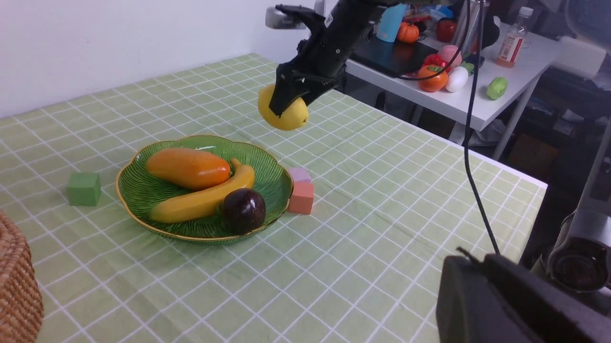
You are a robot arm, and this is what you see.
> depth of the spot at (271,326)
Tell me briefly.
I'd say 49.0 centimetres.
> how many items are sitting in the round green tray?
three items
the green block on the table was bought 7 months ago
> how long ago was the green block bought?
7 months ago
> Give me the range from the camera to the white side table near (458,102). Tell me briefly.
Close to 110.6 centimetres.
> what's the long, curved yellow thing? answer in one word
banana
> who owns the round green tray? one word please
unknown
